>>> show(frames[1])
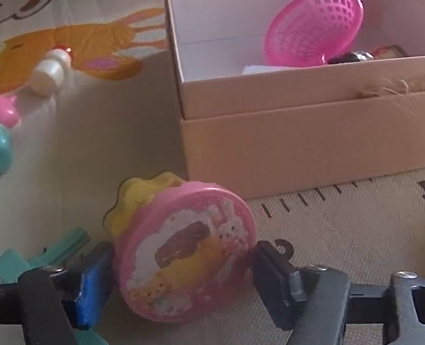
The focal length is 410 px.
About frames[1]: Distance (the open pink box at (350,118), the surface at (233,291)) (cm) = 9.5
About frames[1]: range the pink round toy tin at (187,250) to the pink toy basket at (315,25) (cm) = 22.4
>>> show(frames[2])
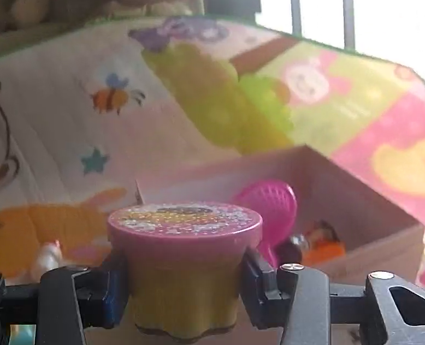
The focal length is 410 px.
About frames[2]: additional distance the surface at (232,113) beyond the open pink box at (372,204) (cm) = 24.8
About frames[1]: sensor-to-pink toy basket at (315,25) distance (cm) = 28.7
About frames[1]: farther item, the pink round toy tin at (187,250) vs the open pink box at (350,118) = open pink box
